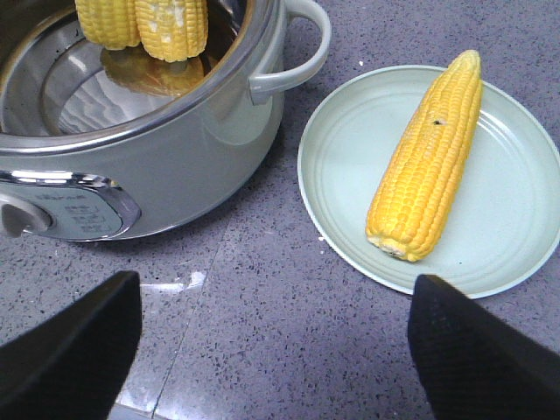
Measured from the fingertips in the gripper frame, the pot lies 86 mm left, 11 mm up and 114 mm forward.
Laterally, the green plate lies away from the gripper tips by 164 mm right.
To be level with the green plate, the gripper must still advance 188 mm.
